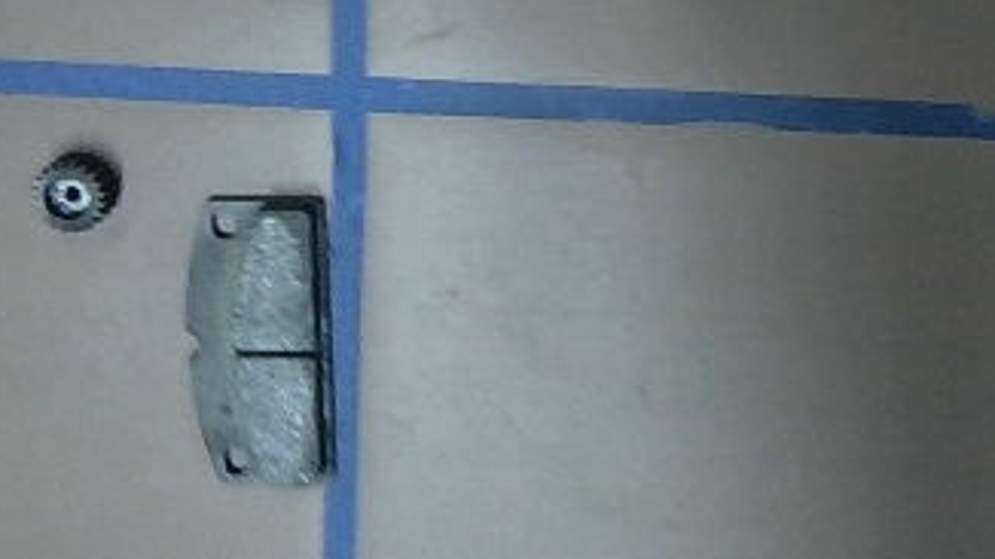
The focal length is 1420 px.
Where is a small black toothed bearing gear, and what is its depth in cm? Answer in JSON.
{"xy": [77, 190], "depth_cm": 40.1}
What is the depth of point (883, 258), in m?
0.41
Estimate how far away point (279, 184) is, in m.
0.41
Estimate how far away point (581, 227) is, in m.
0.41
